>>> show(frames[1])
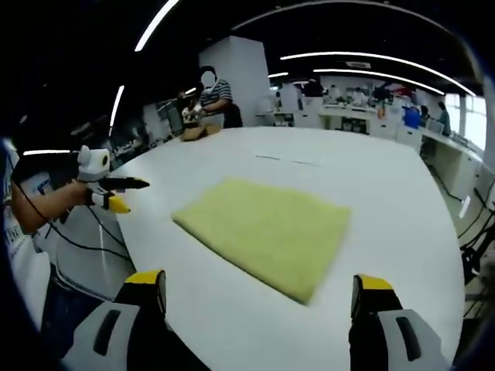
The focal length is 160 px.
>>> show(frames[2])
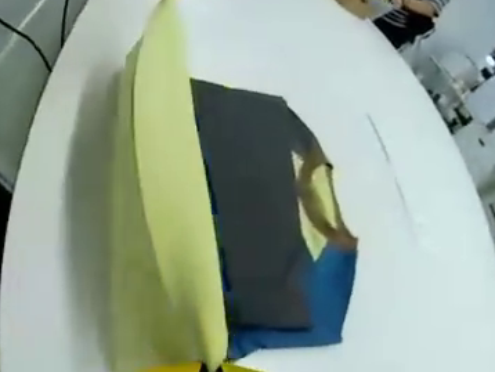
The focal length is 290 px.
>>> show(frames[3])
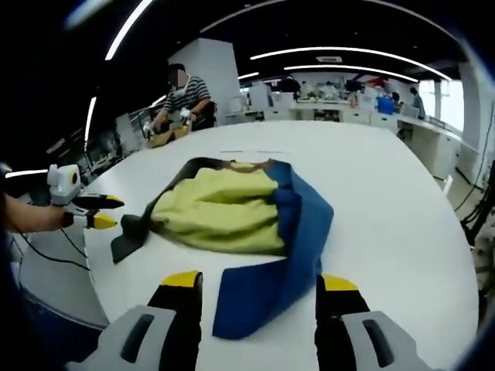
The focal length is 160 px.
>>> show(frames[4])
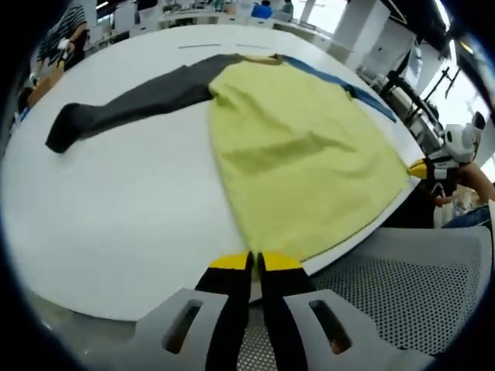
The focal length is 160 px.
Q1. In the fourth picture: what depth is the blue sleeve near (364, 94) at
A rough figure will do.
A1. 35 centimetres

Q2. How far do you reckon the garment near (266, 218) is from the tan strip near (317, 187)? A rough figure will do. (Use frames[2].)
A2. 10 centimetres

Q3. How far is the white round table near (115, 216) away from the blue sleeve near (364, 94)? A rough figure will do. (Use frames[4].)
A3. 61 centimetres

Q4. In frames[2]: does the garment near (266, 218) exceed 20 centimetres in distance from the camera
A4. yes

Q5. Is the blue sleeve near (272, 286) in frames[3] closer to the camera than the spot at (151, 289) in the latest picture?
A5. no

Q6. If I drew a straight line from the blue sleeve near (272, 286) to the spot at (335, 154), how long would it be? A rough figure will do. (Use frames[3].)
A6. 40 centimetres

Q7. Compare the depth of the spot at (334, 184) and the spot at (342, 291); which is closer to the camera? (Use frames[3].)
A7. the spot at (342, 291)

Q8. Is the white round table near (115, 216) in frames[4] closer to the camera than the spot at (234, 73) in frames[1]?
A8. yes

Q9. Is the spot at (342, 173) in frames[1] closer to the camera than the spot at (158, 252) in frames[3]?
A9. no

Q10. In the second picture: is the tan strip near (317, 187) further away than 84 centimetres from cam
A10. no

